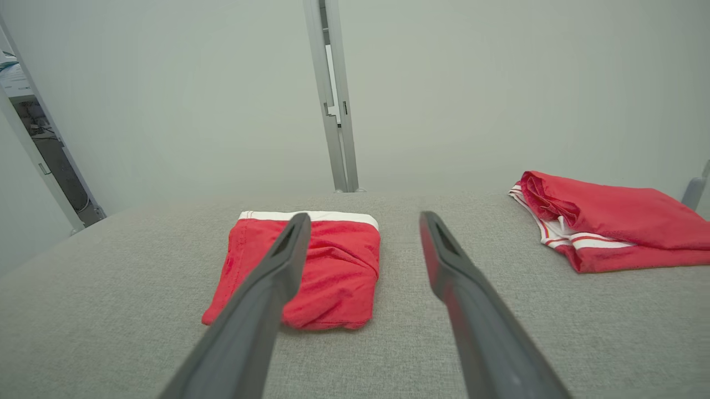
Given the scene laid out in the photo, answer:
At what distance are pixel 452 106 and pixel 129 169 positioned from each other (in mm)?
1118

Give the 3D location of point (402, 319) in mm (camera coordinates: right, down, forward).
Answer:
(45, 110, 251)

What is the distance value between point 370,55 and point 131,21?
0.69 metres

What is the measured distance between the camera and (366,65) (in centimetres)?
70.4

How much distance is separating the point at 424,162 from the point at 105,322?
0.73 m

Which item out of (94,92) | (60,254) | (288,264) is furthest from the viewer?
(94,92)

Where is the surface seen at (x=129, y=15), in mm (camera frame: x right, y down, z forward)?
(-633, -522, 735)

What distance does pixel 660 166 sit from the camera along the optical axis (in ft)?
2.24

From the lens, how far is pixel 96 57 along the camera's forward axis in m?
0.81

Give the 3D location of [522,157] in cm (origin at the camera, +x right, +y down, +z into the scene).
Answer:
(45.9, -11.5, 73.9)

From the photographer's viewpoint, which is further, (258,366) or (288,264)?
(288,264)

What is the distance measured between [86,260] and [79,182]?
0.94 m

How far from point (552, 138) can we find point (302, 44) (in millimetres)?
698

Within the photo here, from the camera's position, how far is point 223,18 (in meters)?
0.70

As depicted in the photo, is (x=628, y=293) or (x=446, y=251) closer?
(x=446, y=251)

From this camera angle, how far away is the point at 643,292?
0.25m

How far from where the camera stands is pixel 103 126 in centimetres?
91.6

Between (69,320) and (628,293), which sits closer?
(628,293)

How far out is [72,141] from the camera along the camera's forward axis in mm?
965

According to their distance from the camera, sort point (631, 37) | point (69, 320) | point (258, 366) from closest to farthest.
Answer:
point (258, 366)
point (69, 320)
point (631, 37)

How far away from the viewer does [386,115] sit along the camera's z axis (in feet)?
2.47

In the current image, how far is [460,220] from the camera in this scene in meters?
0.38

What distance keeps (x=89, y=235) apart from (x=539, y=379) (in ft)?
2.33
